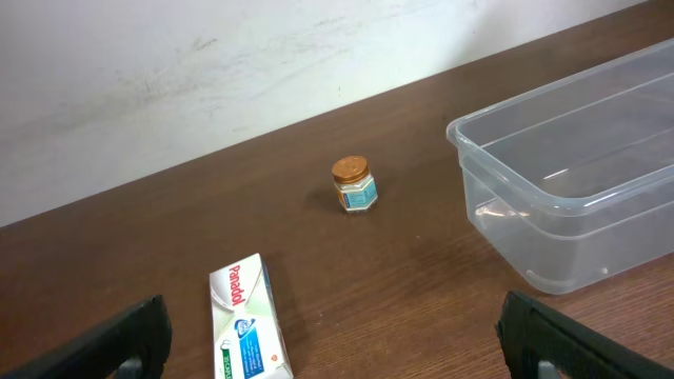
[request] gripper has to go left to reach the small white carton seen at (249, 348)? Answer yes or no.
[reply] yes
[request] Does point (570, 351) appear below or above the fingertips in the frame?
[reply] In the frame, point (570, 351) is below the fingertips.
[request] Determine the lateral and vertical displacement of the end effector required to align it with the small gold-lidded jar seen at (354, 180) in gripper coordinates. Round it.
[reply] Shift 2 centimeters to the right and 8 centimeters down.
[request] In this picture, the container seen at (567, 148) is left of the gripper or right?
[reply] For the container seen at (567, 148), it's right.
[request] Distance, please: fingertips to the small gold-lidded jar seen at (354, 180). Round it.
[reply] About 27 centimeters straight-line.
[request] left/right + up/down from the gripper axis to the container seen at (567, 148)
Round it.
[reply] The sideways and vertical offset from the gripper's axis to the container seen at (567, 148) is 22 centimeters to the right and 4 centimeters down.
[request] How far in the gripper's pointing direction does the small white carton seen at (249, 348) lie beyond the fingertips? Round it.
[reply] 10 centimeters or so.
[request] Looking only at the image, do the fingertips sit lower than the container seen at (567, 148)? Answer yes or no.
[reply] Yes.
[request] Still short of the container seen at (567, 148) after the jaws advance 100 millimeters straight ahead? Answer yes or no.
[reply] yes
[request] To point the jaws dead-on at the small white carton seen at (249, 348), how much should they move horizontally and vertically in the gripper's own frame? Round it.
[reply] Aligning the claw with the small white carton seen at (249, 348) in gripper coordinates takes 6 centimeters to the left and 14 centimeters down.
